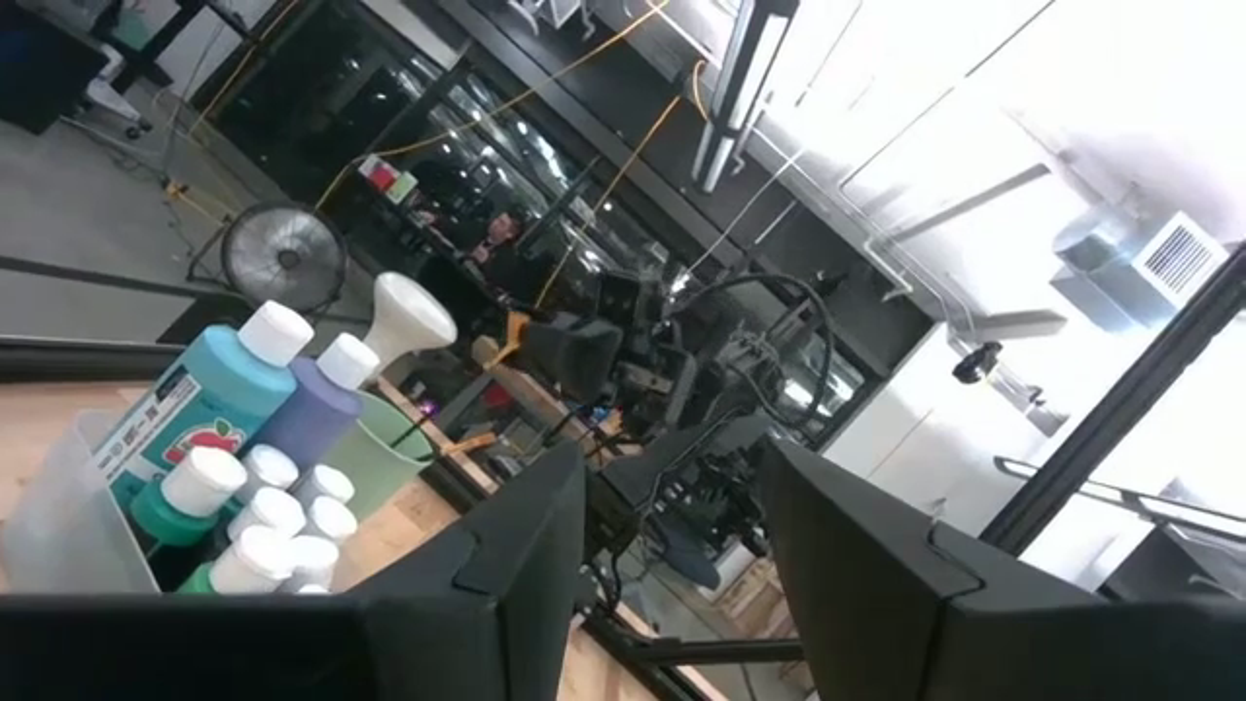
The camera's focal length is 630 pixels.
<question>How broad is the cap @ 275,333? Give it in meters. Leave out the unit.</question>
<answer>0.028</answer>
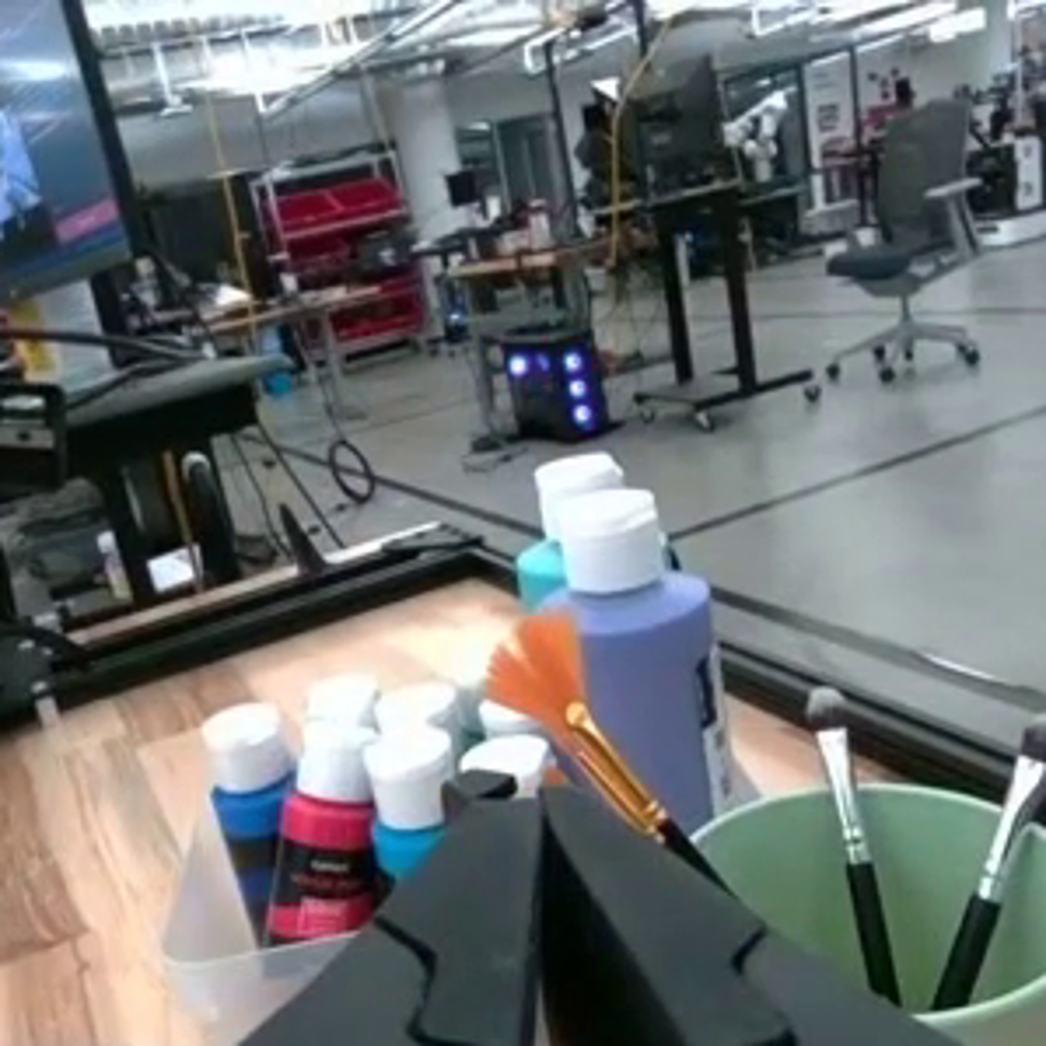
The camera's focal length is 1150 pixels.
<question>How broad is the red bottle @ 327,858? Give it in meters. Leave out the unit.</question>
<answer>0.029</answer>
